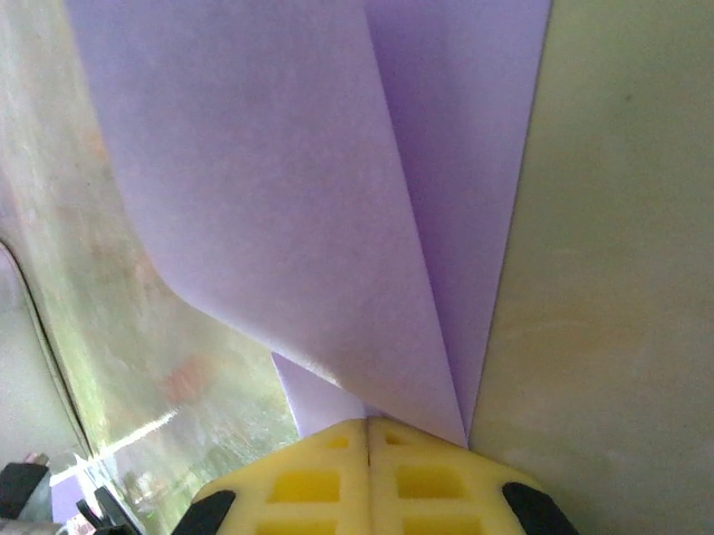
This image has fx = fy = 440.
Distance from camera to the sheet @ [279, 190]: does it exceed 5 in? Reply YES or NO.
NO
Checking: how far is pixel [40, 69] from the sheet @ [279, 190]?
My estimate is 6.3 in.
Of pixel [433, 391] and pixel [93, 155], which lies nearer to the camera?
Looks like pixel [433, 391].
